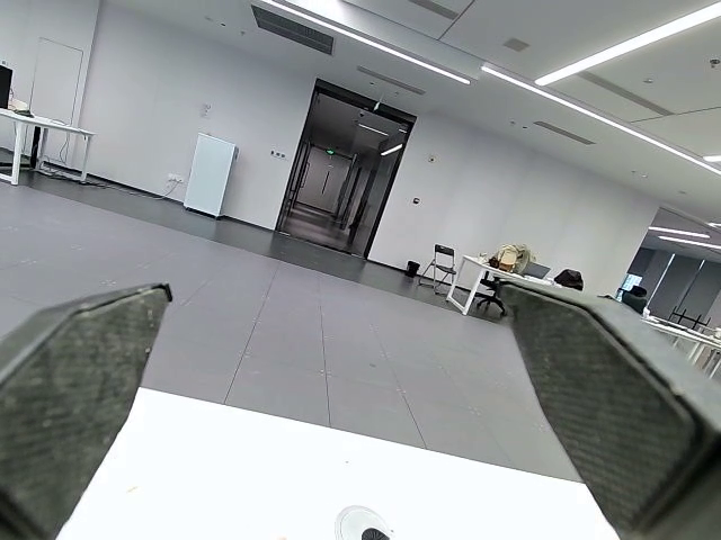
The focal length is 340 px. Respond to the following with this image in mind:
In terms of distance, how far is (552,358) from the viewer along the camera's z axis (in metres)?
0.073

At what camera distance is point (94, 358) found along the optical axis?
6.6cm

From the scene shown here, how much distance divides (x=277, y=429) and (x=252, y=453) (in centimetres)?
4.7

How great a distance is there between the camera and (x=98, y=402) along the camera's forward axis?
0.068 meters

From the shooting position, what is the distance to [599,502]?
6.2cm

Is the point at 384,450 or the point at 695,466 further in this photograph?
the point at 384,450

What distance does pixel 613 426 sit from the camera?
5.8 centimetres

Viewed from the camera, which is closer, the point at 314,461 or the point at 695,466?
the point at 695,466

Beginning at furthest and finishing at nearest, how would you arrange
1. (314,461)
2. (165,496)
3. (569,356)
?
1. (314,461)
2. (165,496)
3. (569,356)

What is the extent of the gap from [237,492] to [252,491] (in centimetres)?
1.5

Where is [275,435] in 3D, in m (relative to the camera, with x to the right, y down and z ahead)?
(-0.091, 0.185, 0.404)

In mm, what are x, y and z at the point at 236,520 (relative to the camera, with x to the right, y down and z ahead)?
(-101, 211, 299)

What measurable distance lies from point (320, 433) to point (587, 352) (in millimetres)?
420

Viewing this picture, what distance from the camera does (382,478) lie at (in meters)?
0.397

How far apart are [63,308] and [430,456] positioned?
48.9cm

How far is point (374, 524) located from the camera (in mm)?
339

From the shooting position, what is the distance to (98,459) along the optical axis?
0.068m

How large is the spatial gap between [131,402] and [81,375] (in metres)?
0.020

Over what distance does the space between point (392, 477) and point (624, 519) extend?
40.0cm

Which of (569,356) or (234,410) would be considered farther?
(234,410)

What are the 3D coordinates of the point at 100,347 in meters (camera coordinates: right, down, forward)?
(-0.050, 0.013, 0.068)

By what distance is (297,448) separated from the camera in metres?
0.398

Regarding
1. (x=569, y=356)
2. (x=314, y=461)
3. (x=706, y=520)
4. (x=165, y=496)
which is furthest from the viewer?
(x=314, y=461)
